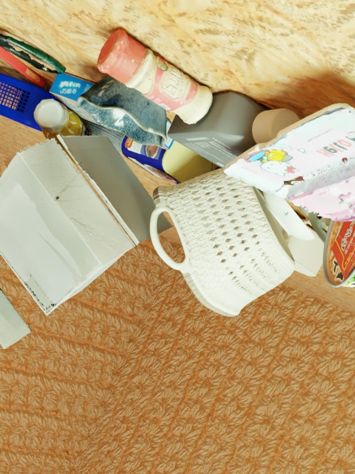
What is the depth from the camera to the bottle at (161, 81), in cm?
56.5
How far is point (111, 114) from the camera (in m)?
0.78
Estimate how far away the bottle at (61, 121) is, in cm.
85.1
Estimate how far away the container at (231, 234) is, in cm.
86.2
